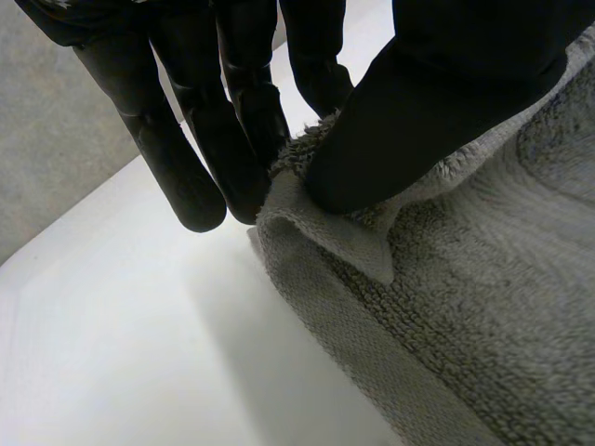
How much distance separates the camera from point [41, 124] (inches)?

19.9 in

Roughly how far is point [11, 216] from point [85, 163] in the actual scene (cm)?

12.6 cm

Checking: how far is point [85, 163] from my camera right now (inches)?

21.7 in

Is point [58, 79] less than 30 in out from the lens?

yes

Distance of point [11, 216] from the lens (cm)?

52.6 cm

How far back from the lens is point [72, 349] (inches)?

12.0 in

